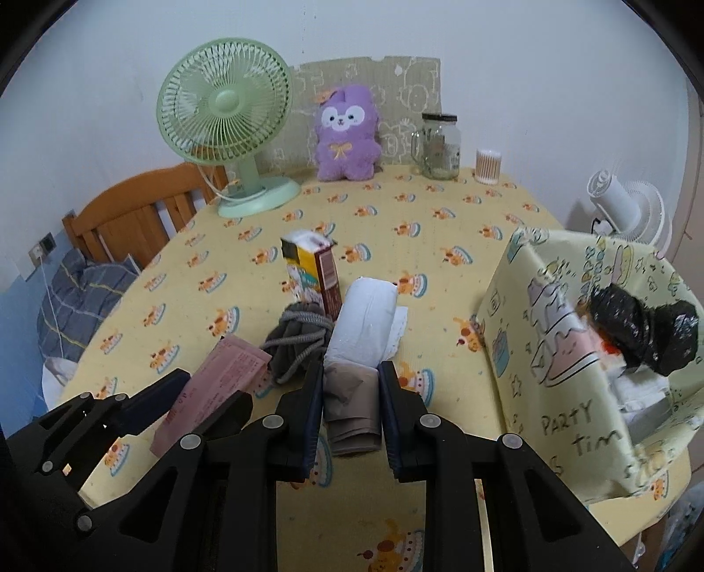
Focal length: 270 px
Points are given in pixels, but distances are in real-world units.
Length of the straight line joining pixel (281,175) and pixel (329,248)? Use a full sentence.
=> Measured point to point, pixel (281,175) and pixel (329,248) are 494 mm apart.
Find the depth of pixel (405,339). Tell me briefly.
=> The range from the camera to pixel (405,339) is 217 mm.
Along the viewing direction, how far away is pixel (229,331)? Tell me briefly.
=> Pixel (229,331) sits 241 mm from the camera.
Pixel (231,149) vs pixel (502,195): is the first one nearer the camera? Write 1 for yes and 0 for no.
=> 1
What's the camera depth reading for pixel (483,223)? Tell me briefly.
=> Pixel (483,223) lies at roughly 346 mm from the camera.
